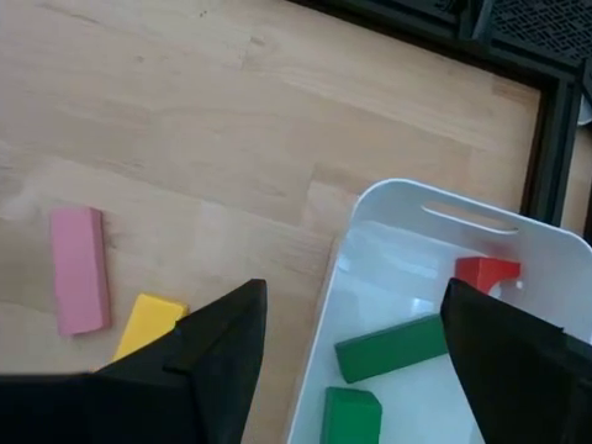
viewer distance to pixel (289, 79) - 28.7 cm
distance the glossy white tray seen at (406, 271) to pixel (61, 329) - 21.8 cm
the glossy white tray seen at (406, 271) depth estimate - 27.2 cm
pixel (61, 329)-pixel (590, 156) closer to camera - Pixel (61, 329)
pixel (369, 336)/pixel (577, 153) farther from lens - Pixel (577, 153)
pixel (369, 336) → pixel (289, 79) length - 18.7 cm
